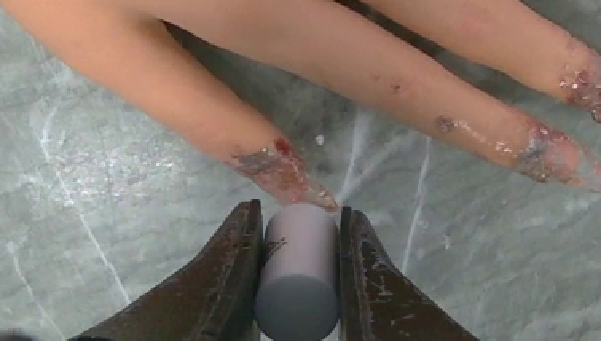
whats closer to the camera the spot at [421, 80] or the spot at [517, 184]
Answer in a sentence.
Between the spot at [517, 184] and the spot at [421, 80], the nearer to the camera turns out to be the spot at [421, 80].
Compute the depth of the spot at [589, 290] in camera coordinates. Answer in a sentence.
Looking through the camera, the spot at [589, 290] is about 0.212 metres away.
Depth estimate for the spot at [58, 139], please. Answer in a sentence.
Along the camera's viewing axis, the spot at [58, 139] is 0.176 metres out.
Depth of the spot at [517, 182] from the viewer? Answer in a sentence.
The spot at [517, 182] appears at a camera distance of 0.192 metres.
Looking at this photo, what's the depth of the spot at [236, 32]? Answer in a sentence.
Along the camera's viewing axis, the spot at [236, 32] is 0.139 metres out.
Between the spot at [118, 0] and the spot at [421, 80], what's the distance? Answer in a sentence.
The distance of the spot at [118, 0] from the spot at [421, 80] is about 0.065 metres.
Estimate the camera's range to the spot at [118, 0]. Answer in a sentence.
In this image, the depth of the spot at [118, 0] is roughly 0.135 metres.
Find the distance between the spot at [236, 32] and the spot at [517, 182]. Answer in a sentence.
A string stretched from the spot at [236, 32] to the spot at [517, 182] would measure 0.096 metres.
